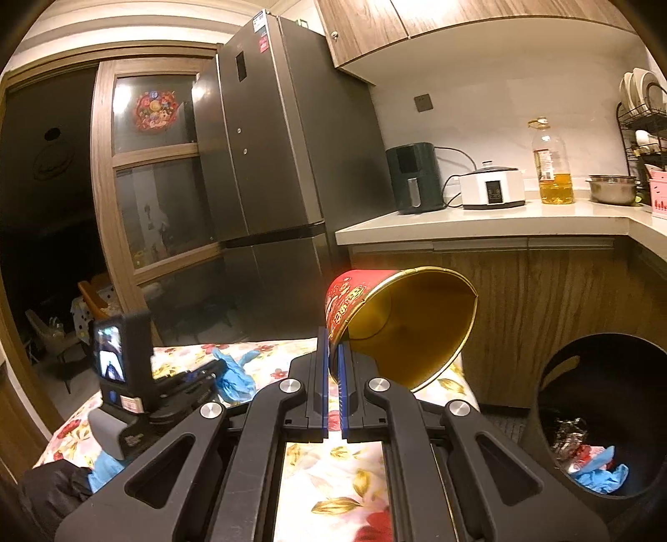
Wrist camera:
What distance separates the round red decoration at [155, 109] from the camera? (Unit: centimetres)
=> 96.6 centimetres.
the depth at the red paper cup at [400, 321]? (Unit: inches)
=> 6.8 inches.
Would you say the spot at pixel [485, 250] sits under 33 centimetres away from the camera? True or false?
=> False.
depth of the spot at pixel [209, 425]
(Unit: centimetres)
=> 6.0 centimetres.
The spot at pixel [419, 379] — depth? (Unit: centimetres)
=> 14.0 centimetres.
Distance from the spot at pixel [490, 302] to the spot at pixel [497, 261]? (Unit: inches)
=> 5.1 inches.
